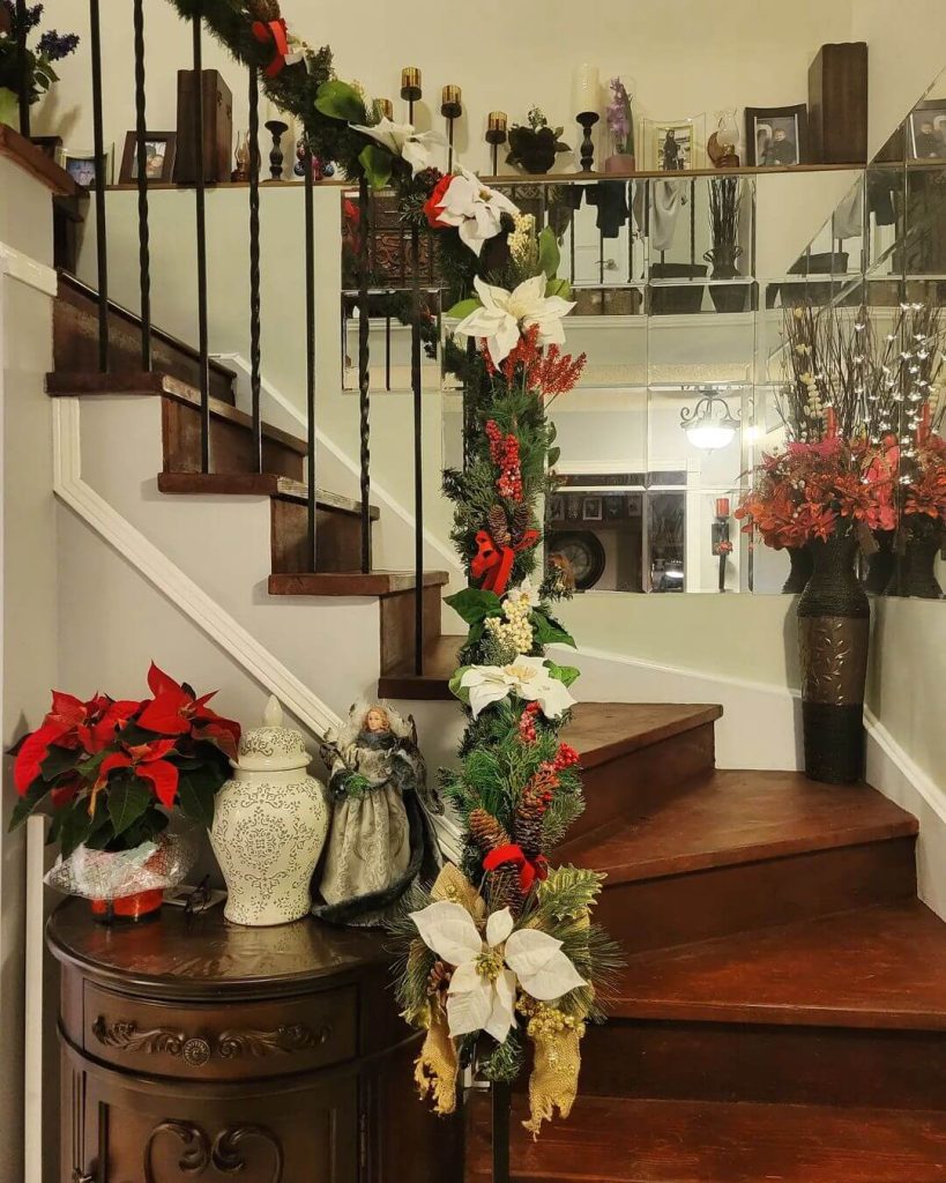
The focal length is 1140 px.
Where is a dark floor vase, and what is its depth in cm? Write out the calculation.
Location: (834, 662)
Edges: (834, 540), (834, 783)
Size in pixels = 783 - 540 = 243 px
Physical size ~ 54.0 cm
Depth = focal length * physical size / size in pixels = 1140 * 54.0 / 243 = 253.3 cm
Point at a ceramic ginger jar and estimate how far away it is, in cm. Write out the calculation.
Location: (269, 825)
Edges: (262, 924), (275, 699)
Size in pixels = sqrt((275 - 262)**2 + (924 - 699)**2) = 225 px
Physical size ~ 34.8 cm
Depth = focal length * physical size / size in pixels = 1140 * 34.8 / 225 = 176.3 cm
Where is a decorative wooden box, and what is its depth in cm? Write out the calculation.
Location: (839, 104)
Edges: (836, 163), (840, 43)
Size in pixels = sqrt((840 - 836)**2 + (163 - 43)**2) = 120 px
Physical size ~ 31.1 cm
Depth = focal length * physical size / size in pixels = 1140 * 31.1 / 120 = 295.4 cm
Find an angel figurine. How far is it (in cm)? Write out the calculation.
Location: (374, 819)
Edges: (364, 925), (386, 707)
Size in pixels = sqrt((386 - 364)**2 + (925 - 707)**2) = 219 px
Physical size ~ 34.1 cm
Depth = focal length * physical size / size in pixels = 1140 * 34.1 / 219 = 177.5 cm
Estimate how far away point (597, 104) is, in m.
3.22
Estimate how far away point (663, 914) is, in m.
1.99
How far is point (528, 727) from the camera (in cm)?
160.4
